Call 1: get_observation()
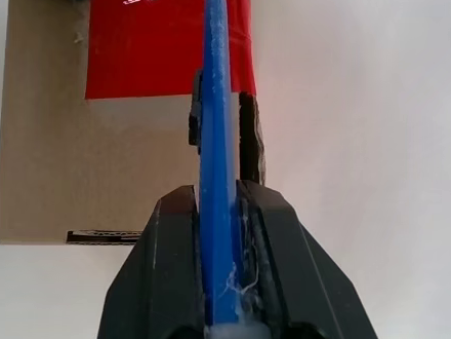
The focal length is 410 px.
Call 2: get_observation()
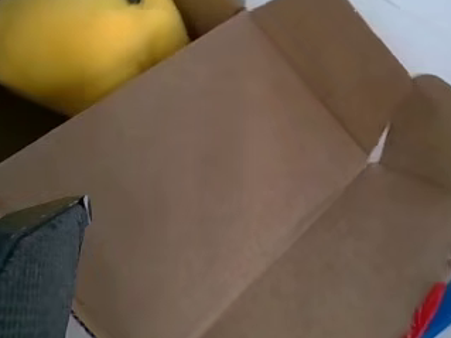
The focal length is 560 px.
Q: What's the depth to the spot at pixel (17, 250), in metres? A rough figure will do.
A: 0.07 metres
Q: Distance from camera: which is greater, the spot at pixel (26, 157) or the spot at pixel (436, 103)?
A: The spot at pixel (436, 103)
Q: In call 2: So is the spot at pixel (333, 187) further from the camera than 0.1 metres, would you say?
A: Yes
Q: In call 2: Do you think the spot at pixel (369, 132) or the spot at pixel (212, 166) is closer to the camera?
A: The spot at pixel (212, 166)
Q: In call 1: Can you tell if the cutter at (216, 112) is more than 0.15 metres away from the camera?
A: No
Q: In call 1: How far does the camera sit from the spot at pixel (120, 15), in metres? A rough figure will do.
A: 0.14 metres
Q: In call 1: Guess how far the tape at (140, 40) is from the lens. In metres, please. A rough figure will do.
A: 0.14 metres
